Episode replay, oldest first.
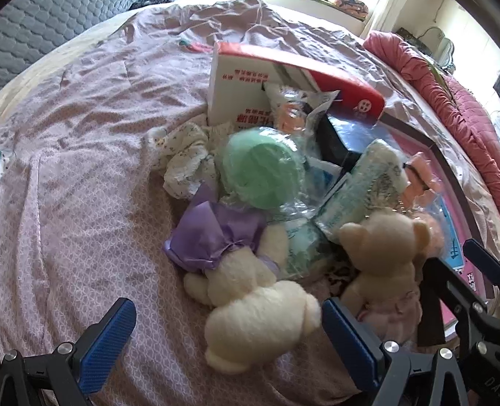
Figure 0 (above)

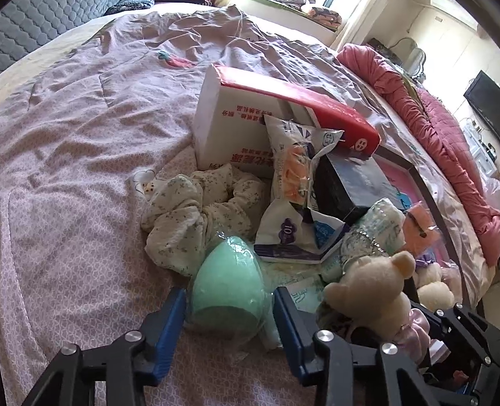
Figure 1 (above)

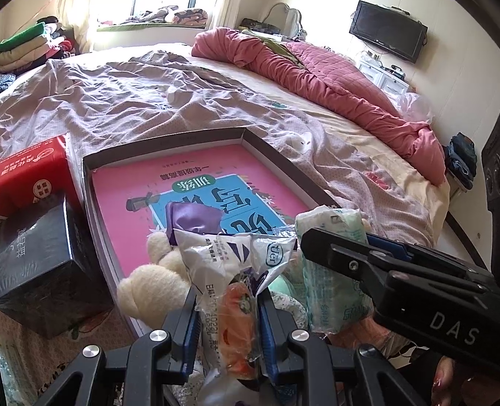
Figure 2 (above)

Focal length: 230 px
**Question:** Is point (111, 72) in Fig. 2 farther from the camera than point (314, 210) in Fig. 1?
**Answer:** yes

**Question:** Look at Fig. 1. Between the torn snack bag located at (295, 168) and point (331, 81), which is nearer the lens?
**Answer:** the torn snack bag located at (295, 168)

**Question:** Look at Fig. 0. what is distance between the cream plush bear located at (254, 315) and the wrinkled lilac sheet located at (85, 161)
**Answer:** 17.8cm

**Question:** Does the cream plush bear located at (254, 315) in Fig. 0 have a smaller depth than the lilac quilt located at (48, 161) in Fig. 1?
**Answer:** yes

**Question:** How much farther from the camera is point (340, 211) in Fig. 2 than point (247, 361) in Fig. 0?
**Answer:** 4.1cm

